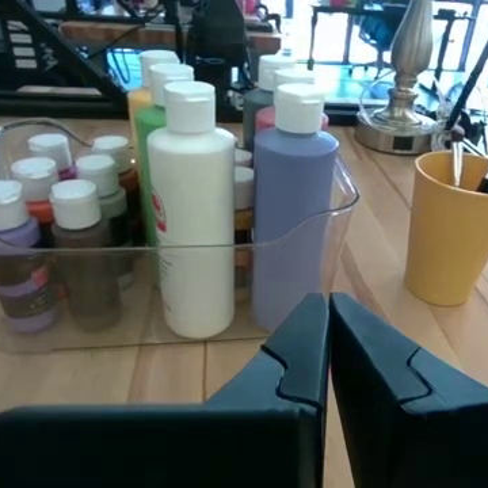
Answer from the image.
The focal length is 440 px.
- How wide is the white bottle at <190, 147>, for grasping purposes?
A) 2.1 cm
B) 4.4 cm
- B
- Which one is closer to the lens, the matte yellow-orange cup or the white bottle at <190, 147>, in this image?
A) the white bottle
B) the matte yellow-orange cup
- A
